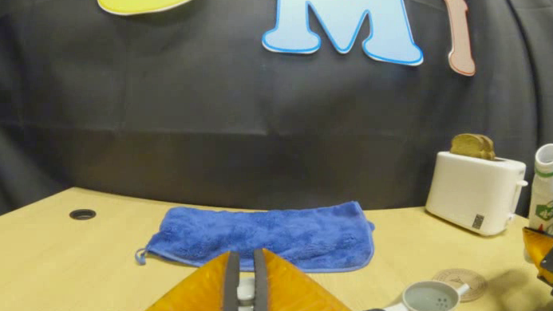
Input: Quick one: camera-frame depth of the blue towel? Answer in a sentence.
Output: The blue towel appears at a camera distance of 15 inches.
